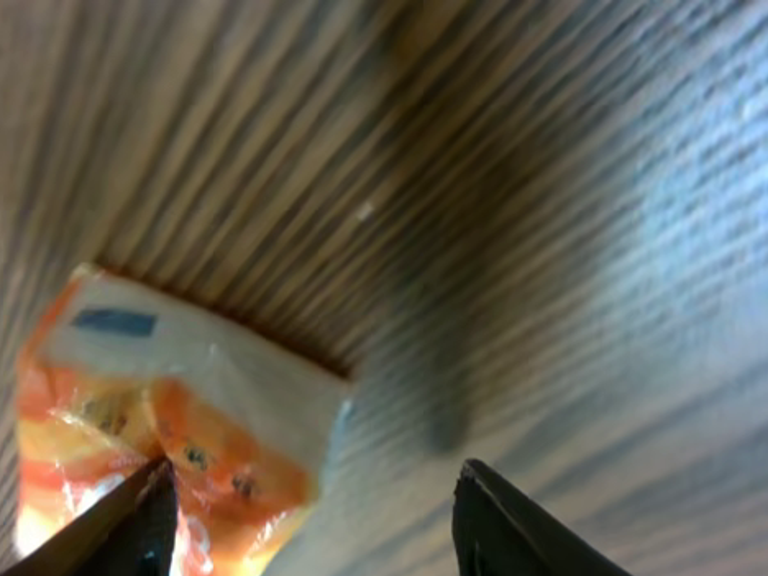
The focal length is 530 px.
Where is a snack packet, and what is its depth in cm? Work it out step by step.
Pixel: (151, 383)
Opposite edges: (17, 398), (319, 493)
Apparent size = √((319 − 17)² + (493 − 398)²) = 317 px
Physical size ≈ 5.0 cm
Depth = focal length × physical size / apparent size = 530 × 5.0 / 317 = 8.4 cm
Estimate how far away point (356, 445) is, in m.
0.109
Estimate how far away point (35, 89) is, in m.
0.075
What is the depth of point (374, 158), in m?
0.070
